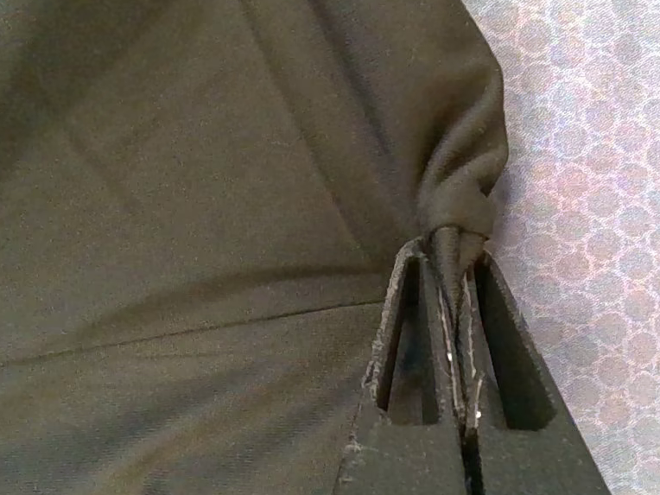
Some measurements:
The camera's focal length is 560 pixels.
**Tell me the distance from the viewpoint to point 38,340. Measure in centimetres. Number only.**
16

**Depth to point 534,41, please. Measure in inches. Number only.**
5

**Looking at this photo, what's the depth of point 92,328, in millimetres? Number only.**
156

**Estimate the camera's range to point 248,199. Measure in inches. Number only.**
6

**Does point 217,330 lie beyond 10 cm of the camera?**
Yes

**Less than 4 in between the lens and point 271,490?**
No

